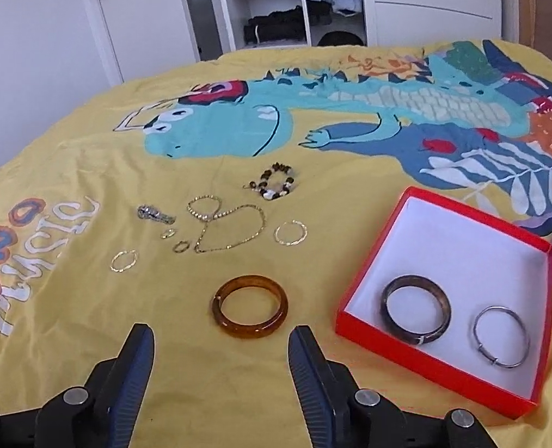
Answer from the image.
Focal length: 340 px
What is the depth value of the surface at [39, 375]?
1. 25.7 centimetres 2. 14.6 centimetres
1. 25.7 centimetres
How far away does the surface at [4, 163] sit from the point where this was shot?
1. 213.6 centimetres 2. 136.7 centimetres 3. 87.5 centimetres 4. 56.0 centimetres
2. 136.7 centimetres
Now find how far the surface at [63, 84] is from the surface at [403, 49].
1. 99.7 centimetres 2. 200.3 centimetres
2. 200.3 centimetres
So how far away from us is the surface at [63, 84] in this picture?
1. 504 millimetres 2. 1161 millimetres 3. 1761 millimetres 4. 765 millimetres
3. 1761 millimetres
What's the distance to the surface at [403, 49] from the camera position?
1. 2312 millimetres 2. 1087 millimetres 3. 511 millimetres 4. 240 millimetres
2. 1087 millimetres
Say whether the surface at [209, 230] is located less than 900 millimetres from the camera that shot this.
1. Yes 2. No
1. Yes
